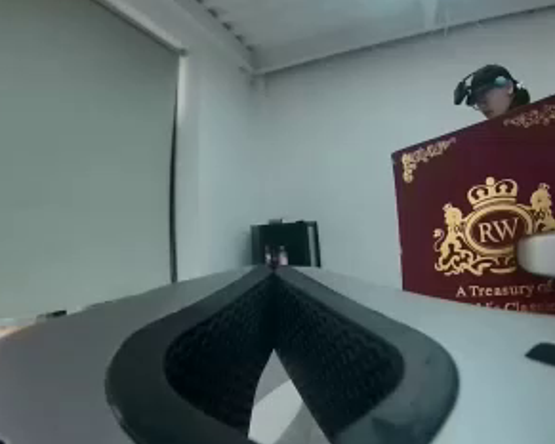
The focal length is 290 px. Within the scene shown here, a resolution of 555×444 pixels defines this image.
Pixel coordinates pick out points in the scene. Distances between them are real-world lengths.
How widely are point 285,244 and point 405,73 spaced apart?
6.637ft

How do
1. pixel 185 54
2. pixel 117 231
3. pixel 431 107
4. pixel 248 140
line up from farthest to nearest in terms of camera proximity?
pixel 248 140 > pixel 431 107 > pixel 185 54 > pixel 117 231

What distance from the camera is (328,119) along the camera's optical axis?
2.767m

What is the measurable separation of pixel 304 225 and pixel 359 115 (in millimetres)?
1229

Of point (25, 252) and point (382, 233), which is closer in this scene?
point (25, 252)

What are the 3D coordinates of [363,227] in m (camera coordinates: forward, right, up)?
(2.741, 0.804, -0.075)

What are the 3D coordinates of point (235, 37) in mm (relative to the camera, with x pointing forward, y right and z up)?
(2419, -429, 1806)

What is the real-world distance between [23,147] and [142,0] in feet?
4.231

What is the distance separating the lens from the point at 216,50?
89.88 inches

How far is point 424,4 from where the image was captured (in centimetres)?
182.4

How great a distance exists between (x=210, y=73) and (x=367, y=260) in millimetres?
2240

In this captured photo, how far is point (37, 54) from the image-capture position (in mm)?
1076

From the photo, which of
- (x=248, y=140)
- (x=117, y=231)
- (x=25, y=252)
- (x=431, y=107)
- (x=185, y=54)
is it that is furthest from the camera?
(x=248, y=140)

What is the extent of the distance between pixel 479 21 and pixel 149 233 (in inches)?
141.93

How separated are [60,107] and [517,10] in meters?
3.824

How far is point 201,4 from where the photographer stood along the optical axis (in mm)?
1891

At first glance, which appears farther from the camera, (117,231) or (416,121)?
(416,121)

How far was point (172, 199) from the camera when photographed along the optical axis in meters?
2.216

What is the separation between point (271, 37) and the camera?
2.496 meters

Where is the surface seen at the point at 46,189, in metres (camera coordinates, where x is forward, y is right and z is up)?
(1.287, -1.203, 0.088)

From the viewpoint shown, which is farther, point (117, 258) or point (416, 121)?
point (416, 121)

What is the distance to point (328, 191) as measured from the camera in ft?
9.272

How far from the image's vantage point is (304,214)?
9.615ft
